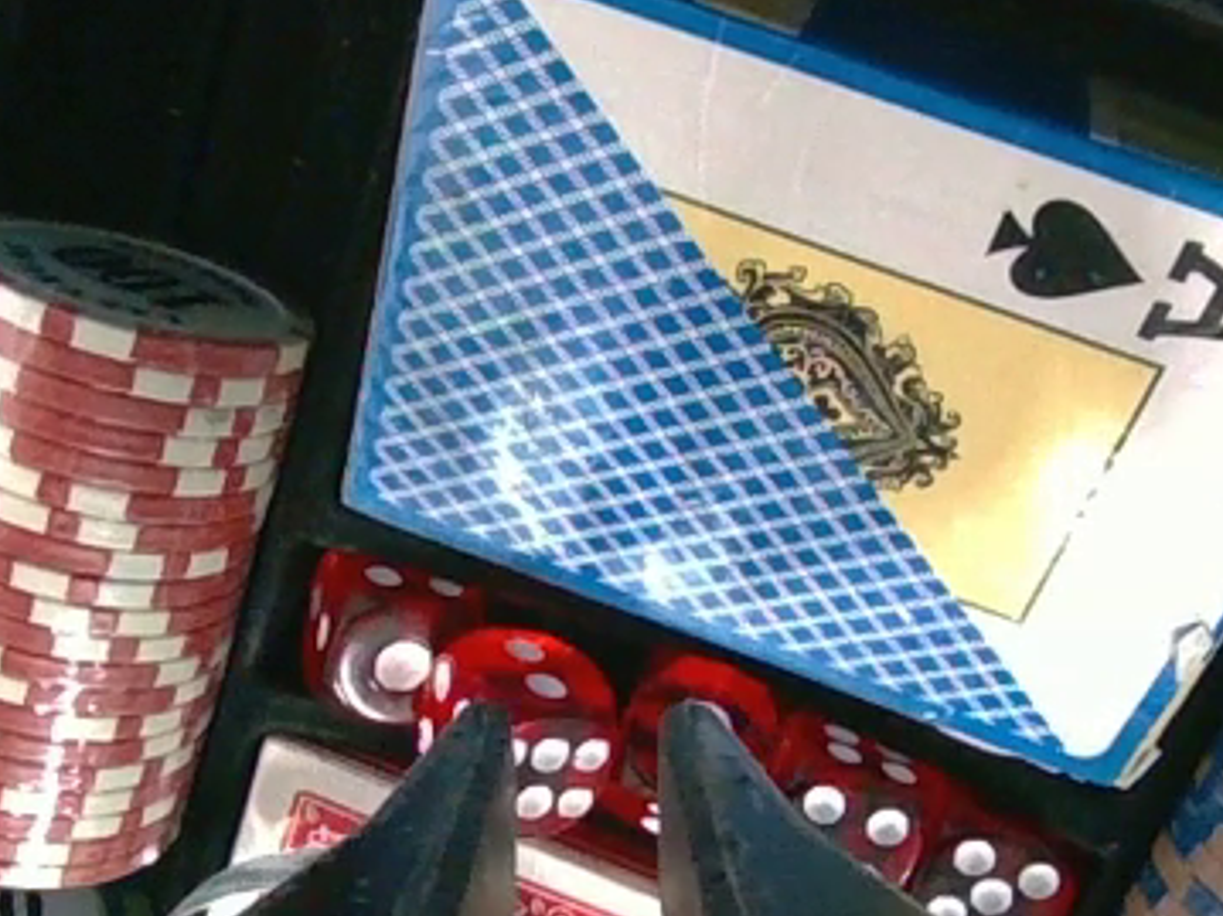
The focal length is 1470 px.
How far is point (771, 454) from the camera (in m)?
0.145
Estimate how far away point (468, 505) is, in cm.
15.9
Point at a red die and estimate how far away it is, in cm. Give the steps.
Pixel: (509, 665)
Opposite edges: (440, 649), (602, 784)
Size in pixels = sqrt((602 - 440)^2 + (784 - 649)^2) = 211 px
Real size ≈ 2.4 cm
Depth = focal length * real size / size in pixels = 1470 * 2.4 / 211 = 16.7 cm
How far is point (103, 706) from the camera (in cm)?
15.9
